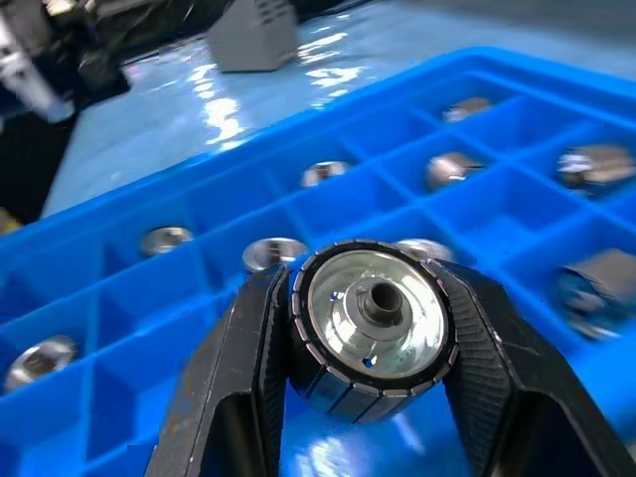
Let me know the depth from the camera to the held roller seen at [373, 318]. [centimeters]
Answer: 7.8 cm
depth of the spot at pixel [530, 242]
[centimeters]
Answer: 15.7 cm
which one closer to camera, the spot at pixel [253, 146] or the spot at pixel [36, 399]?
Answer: The spot at pixel [36, 399]
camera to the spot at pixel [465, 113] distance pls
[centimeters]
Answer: 24.5 cm
